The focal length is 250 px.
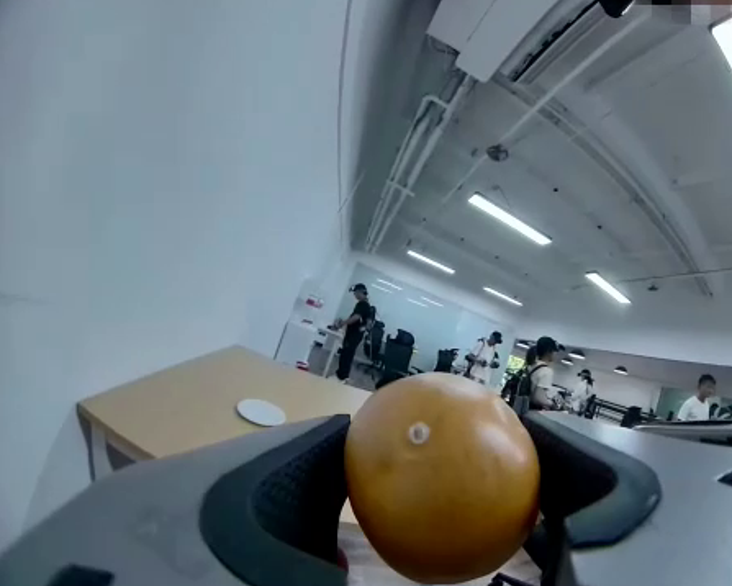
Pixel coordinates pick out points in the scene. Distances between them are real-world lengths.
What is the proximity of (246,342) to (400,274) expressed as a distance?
4270 millimetres

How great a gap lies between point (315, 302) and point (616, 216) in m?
3.856

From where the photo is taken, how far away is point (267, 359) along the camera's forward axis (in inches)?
51.99

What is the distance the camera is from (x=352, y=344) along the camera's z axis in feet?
12.806

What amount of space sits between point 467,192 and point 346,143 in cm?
261.1

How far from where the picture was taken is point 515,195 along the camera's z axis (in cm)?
299.1

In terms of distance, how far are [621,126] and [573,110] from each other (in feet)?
1.477

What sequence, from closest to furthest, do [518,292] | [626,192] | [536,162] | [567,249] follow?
1. [626,192]
2. [536,162]
3. [567,249]
4. [518,292]

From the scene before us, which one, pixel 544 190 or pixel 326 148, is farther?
pixel 544 190

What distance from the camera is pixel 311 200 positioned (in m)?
1.632

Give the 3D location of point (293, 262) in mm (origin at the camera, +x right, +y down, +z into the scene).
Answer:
(-547, -226, 1905)

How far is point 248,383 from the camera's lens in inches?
36.05

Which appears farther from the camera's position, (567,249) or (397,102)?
(567,249)

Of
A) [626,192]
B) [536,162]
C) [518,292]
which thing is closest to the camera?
[626,192]

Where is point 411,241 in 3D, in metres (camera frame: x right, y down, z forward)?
(0.996, -1.165, 5.415)

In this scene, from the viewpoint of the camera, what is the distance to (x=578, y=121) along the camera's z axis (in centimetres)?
134.6

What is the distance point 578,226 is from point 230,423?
4.276m

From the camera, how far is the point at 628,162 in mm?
1325

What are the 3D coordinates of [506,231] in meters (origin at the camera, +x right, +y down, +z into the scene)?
(2.519, -1.160, 3.941)

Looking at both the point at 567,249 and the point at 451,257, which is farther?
the point at 451,257

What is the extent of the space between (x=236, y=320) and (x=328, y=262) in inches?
92.53

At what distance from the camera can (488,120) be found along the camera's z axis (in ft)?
6.791

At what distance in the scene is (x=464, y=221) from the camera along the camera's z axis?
4433 millimetres
